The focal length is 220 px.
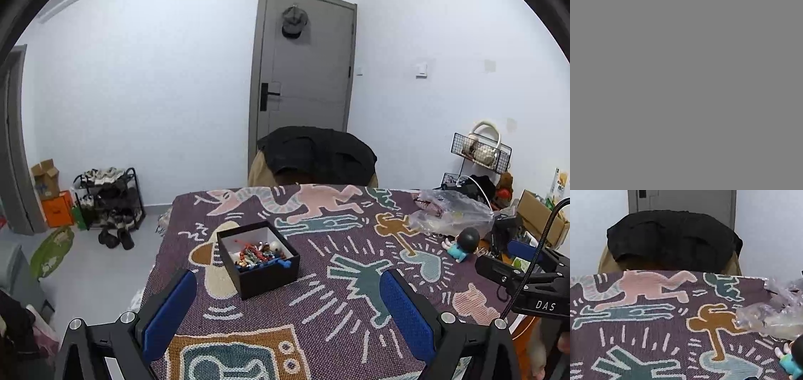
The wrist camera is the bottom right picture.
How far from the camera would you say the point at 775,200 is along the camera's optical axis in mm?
1233

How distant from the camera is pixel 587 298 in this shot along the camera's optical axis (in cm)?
53.7

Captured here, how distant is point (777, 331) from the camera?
1.267 feet

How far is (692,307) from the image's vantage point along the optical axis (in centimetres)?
52.8

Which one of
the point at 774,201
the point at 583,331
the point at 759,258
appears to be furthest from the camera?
the point at 759,258

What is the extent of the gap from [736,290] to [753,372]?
29.2 cm

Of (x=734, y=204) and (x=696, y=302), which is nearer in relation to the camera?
(x=696, y=302)

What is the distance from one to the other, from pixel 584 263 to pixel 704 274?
4.883ft

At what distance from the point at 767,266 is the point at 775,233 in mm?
230

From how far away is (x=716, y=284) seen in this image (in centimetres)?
61.8

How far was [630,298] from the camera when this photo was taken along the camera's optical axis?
548mm

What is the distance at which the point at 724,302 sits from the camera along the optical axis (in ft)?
1.826

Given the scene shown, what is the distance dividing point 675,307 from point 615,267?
357 mm

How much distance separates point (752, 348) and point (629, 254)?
0.525 meters

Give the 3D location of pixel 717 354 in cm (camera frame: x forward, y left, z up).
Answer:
(38.8, -5.8, -12.3)

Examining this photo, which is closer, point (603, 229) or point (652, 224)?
point (652, 224)

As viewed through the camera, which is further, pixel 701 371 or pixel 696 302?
pixel 696 302

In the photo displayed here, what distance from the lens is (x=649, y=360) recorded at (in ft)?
1.197

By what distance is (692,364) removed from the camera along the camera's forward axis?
365 mm

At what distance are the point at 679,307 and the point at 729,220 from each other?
5.082ft

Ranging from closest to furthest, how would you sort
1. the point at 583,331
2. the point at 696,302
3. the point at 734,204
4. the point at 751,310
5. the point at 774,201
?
the point at 583,331 → the point at 751,310 → the point at 696,302 → the point at 774,201 → the point at 734,204

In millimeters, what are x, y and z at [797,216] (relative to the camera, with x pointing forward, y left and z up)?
(1050, -602, 374)

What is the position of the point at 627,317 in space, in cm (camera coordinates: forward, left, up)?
(47.3, 13.0, -7.1)
